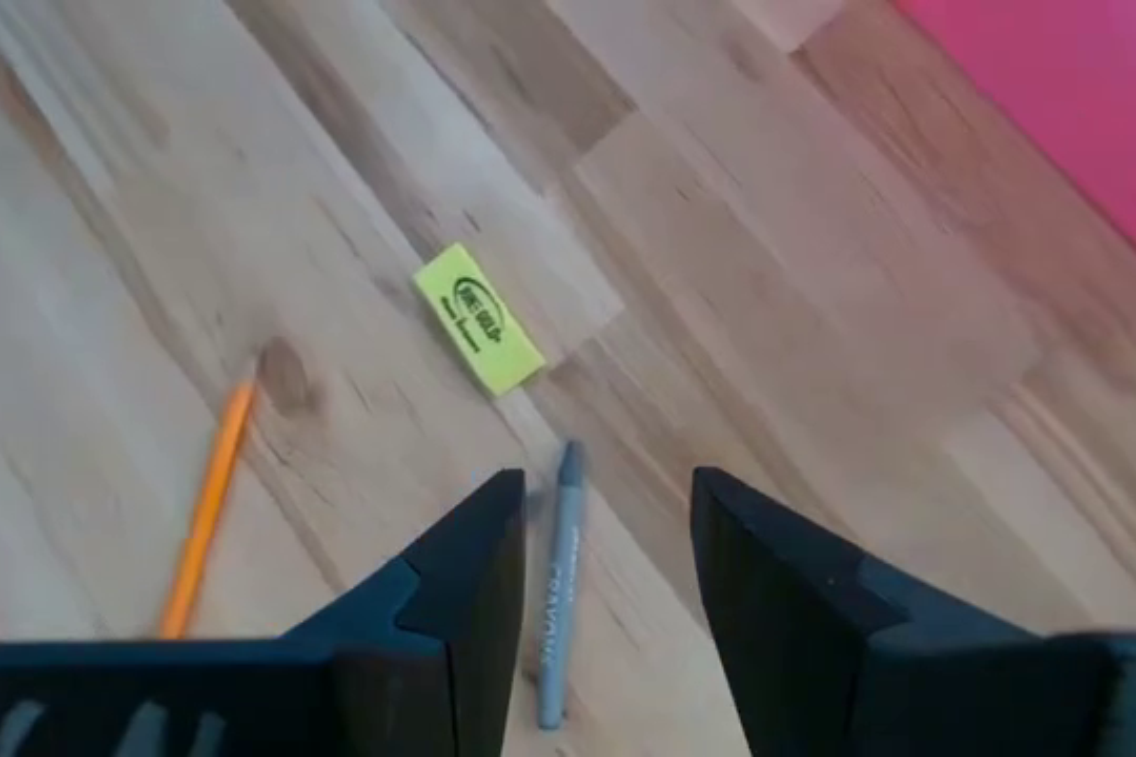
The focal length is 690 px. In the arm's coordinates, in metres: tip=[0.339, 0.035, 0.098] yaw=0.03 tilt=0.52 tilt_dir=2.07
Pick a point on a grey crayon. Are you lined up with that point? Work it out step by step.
Grey crayon: pixel (560, 598)
Spot straight below the gripper: (672, 473)
Gap right in the image ≈ -0.035 m
Gap up in the image ≈ -0.039 m
Image right, in the arm's axes = (cos(yaw), sin(yaw)) = (cos(0.03), sin(0.03)) = (1.000, 0.030)
Image up, in the arm's axes = (-sin(yaw), cos(yaw)) = (-0.030, 1.000)
Move = gap right × image right + gap up × image up = -0.035 × (1.000, 0.030) + (-0.039) × (-0.030, 1.000) = (-0.034, -0.040) m
Goal = tip + move = (0.339, 0.035) + (-0.034, -0.040) = (0.305, -0.005) m
Length of the move = √((-0.034)² + (-0.040)²) = 0.052 m
Lined up (within 0.02 m)? 0.052 ≥ 0.02, so no
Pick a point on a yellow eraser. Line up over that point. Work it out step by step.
Yellow eraser: pixel (476, 316)
Spot straight below the gripper: (672, 473)
Gap right in the image ≈ -0.062 m
Gap up in the image ≈ 0.051 m
Image right, in the arm's axes = (cos(yaw), sin(yaw)) = (cos(0.03), sin(0.03)) = (1.000, 0.030)
Image up, in the arm's axes = (-sin(yaw), cos(yaw)) = (-0.030, 1.000)
Move = gap right × image right + gap up × image up = -0.062 × (1.000, 0.030) + 0.051 × (-0.030, 1.000) = (-0.064, 0.049) m
Goal = tip + move = (0.339, 0.035) + (-0.064, 0.049) = (0.275, 0.084) m
Length of the move = √((-0.064)² + 0.049²) = 0.081 m
Lined up before moving (within 0.02 m)? 0.081 ≥ 0.02, so no
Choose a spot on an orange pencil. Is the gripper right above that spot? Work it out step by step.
Orange pencil: pixel (209, 505)
Spot straight below the gripper: (672, 473)
Gap right in the image ≈ -0.161 m
Gap up in the image ≈ -0.012 m
Image right, in the arm's axes = (cos(yaw), sin(yaw)) = (cos(0.03), sin(0.03)) = (1.000, 0.030)
Image up, in the arm's axes = (-sin(yaw), cos(yaw)) = (-0.030, 1.000)
Move = gap right × image right + gap up × image up = -0.161 × (1.000, 0.030) + (-0.012) × (-0.030, 1.000) = (-0.161, -0.017) m
Goal = tip + move = (0.339, 0.035) + (-0.161, -0.017) = (0.178, 0.018) m
Length of the move = √((-0.161)² + (-0.017)²) = 0.162 m
Lined up (within 0.02 m)? 0.162 ≥ 0.02, so no
